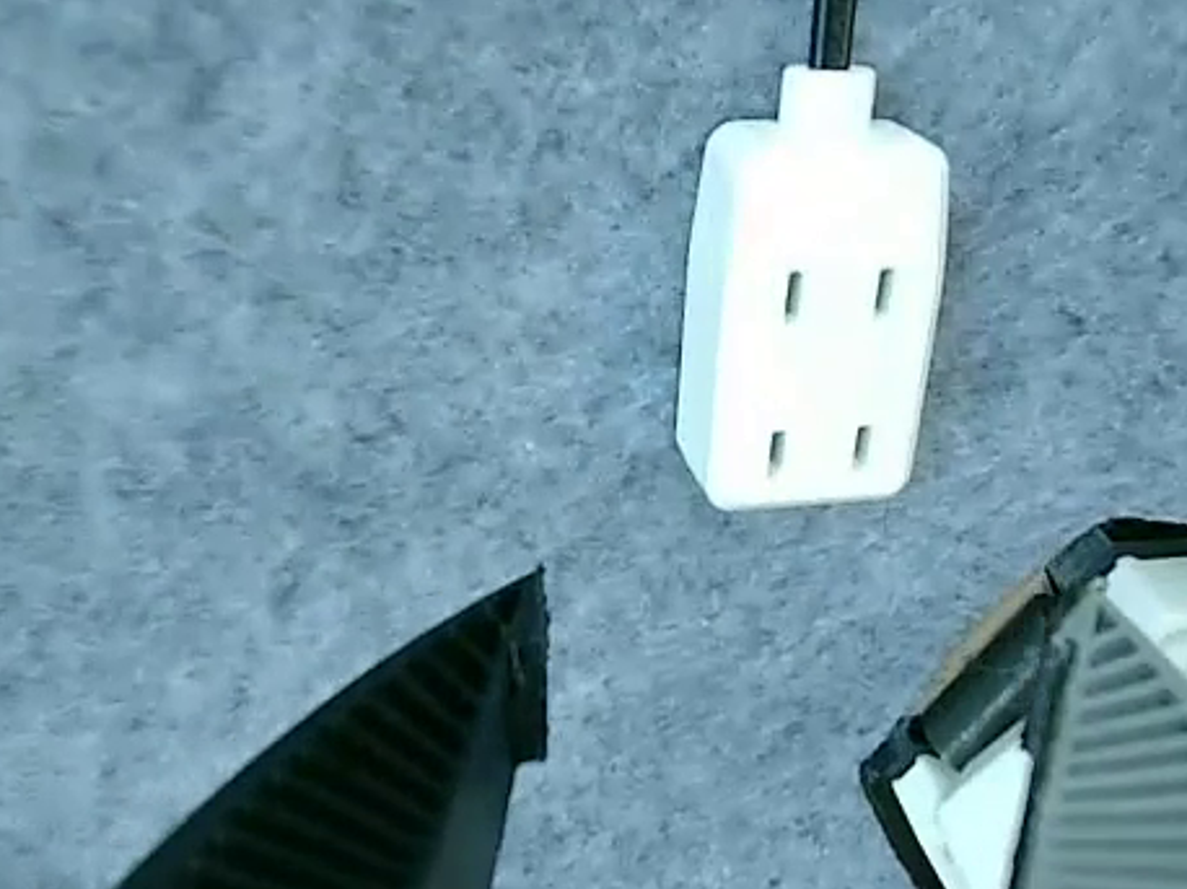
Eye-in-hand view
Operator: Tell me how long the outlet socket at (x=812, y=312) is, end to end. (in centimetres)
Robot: 5.6 cm
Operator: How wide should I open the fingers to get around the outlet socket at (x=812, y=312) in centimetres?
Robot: 3.2 cm
